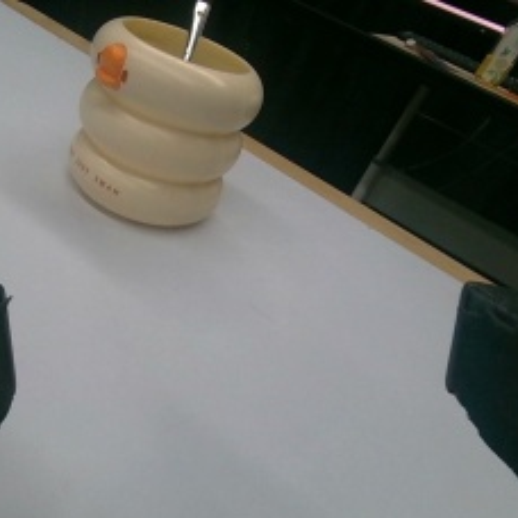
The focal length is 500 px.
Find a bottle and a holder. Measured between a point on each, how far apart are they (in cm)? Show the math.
Bottle: pixel (510, 39), depth: about 113.1 cm
Holder: pixel (166, 123), depth: about 26.6 cm
Gap in the image plane: about 88.3 cm
Depth gap = 113.1 - 26.6 = 86.5 cm
Straight-line distance = sqrt(gap in the image plane^2 + depth gap^2) = sqrt(88.3^2 + 86.5^2) = 123.6 cm
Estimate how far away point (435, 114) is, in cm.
156.2
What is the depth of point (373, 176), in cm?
169.0
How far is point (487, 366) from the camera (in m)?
0.081
